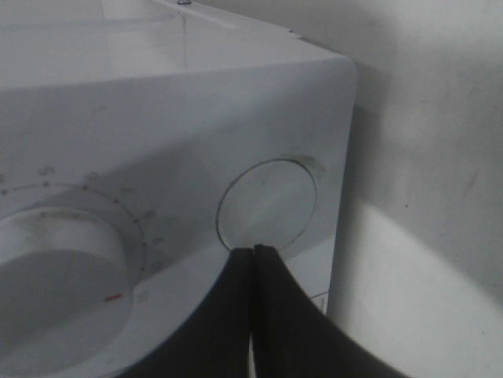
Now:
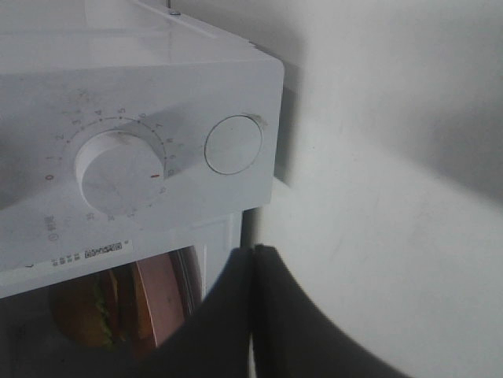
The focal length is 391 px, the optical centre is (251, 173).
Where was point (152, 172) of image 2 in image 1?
[106, 291]
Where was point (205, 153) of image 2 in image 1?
[218, 229]
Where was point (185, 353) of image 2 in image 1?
on the gripper
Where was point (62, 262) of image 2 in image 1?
out of view
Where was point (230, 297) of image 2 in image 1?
on the gripper
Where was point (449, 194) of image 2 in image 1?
out of view
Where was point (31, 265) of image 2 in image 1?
out of view
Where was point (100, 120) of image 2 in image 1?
[2, 192]
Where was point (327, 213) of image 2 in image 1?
[437, 324]
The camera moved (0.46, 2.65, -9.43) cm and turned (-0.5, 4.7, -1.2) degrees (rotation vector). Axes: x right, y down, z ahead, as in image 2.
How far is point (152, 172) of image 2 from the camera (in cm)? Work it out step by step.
In image 1: (106, 291)
Lens distortion: small
With the camera's turn undone = (106, 291) rotated by (0.5, -4.7, 1.2) degrees = (66, 288)
Shift in y = 288 - 172 = 116 px
Pixels from centre = 288 - 173 = 115 px
Depth = (focal length * move down - pixels from centre * move ahead) / shift = (391 * 2.65 - 115 * (-9.43)) / 116 = (1036.15 - (-1084.45)) / 116 = 2120.6 / 116 = 18.3 cm
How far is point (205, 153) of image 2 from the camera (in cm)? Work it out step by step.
In image 1: (218, 229)
Lens distortion: small
With the camera's turn undone = (218, 229) rotated by (0.5, -4.7, 1.2) degrees = (184, 225)
Shift in y = 225 - 153 = 72 px
Pixels from centre = 225 - 173 = 52 px
Depth = (focal length * move down - pixels from centre * move ahead) / shift = (391 * 2.65 - 52 * (-9.43)) / 72 = (1036.15 - (-490.36)) / 72 = 1526.51 / 72 = 21.2 cm
